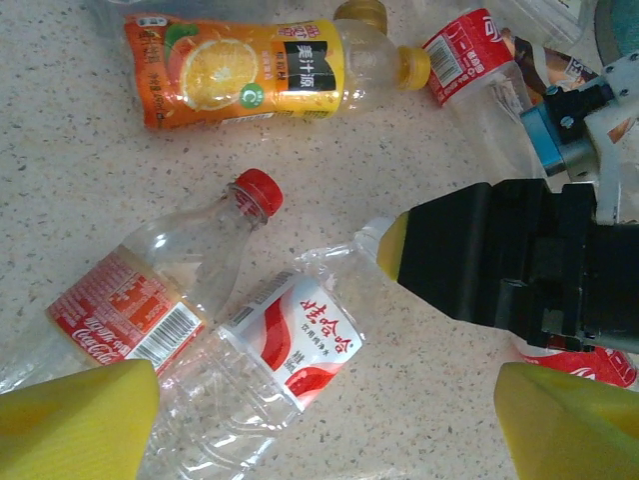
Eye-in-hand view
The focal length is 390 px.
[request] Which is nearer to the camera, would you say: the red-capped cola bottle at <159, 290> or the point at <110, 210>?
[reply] the red-capped cola bottle at <159, 290>
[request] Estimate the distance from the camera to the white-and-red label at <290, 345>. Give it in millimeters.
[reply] approximately 194 mm
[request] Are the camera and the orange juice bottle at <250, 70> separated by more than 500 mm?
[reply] no
